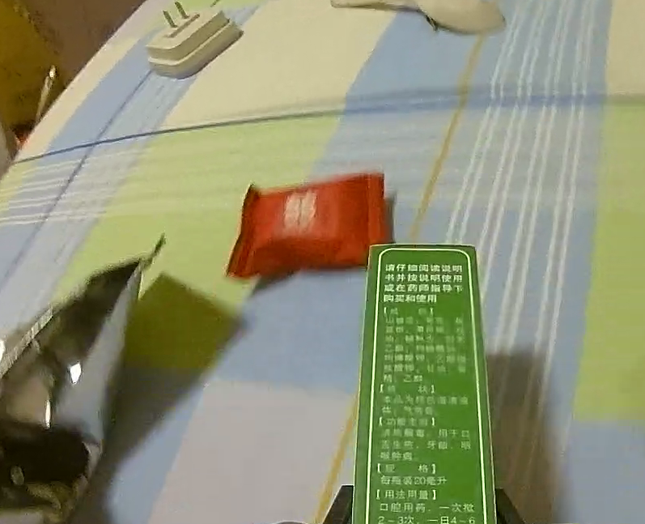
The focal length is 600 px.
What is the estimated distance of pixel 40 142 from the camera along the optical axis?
1.671 ft

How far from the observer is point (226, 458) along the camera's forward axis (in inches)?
8.60

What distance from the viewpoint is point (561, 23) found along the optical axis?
1.060 ft

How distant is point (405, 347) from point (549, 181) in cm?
15.4

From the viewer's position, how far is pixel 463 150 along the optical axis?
0.279 meters

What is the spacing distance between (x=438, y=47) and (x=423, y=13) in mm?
51

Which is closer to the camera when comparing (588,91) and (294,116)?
(588,91)

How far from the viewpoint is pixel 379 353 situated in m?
0.127

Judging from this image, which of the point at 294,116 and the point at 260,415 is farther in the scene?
the point at 294,116

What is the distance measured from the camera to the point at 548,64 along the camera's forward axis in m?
0.301

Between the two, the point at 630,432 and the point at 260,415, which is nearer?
the point at 630,432

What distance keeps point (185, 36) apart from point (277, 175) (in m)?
0.197

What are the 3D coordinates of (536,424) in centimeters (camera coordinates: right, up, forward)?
(6.8, -5.1, 18.0)

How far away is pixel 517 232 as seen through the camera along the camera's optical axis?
0.771 ft

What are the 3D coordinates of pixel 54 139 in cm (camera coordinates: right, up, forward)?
(-24.0, 11.4, 49.6)

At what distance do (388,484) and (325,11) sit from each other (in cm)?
40.9

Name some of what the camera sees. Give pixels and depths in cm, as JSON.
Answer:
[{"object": "long green medicine box", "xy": [427, 445], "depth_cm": 10.9}, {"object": "red sachet", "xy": [309, 223], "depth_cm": 25.5}, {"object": "foil pouch", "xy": [50, 355], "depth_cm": 21.0}]

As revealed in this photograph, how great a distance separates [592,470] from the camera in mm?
162
